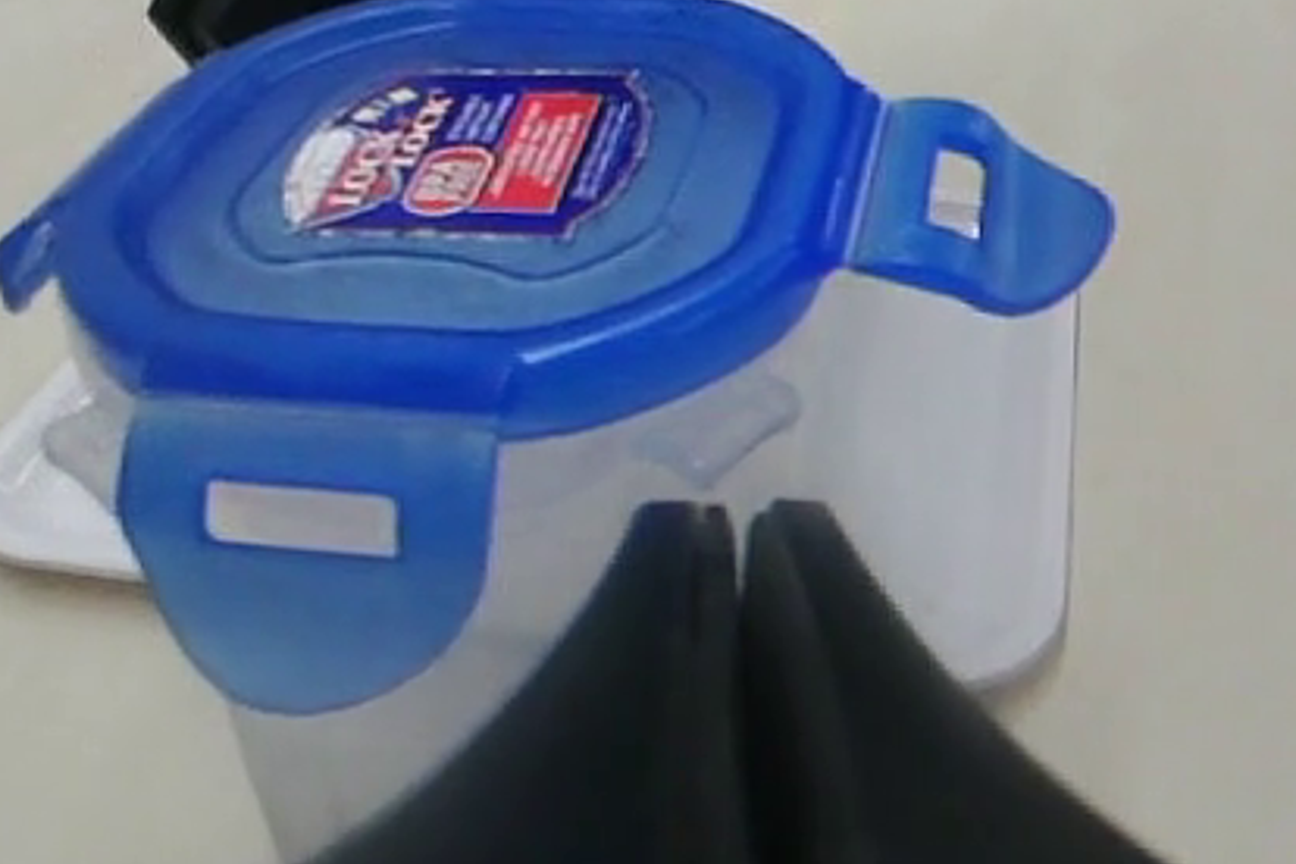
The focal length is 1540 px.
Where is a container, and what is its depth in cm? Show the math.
Pixel: (442, 280)
Edge pixels: (135, 552), (815, 44)
Span in the image = √((815 − 135)² + (552 − 44)²) = 849 px
Physical span ≈ 9.3 cm
Depth = focal length × physical span / span in the image = 1540 × 9.3 / 849 = 16.9 cm
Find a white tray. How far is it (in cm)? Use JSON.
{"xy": [965, 540], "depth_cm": 35.2}
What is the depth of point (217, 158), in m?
0.176
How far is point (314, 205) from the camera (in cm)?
16.7
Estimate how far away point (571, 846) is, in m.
0.071
